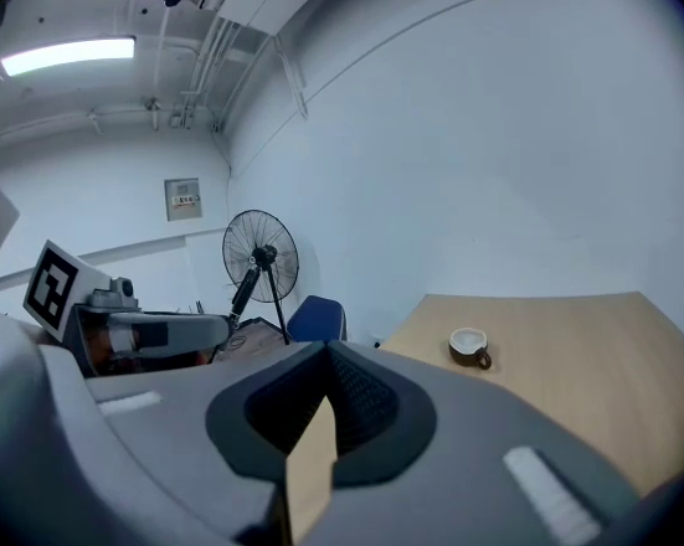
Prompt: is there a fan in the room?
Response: yes, there is

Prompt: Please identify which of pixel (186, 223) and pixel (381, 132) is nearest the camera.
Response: pixel (381, 132)

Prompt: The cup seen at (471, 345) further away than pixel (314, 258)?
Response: Nope.

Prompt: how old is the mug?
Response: can't tell from a photo

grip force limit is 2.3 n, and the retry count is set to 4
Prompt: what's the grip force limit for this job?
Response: the grip force limit is 2.3 n.

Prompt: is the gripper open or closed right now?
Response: it looks closed, or nearly so, with the fingers close together.

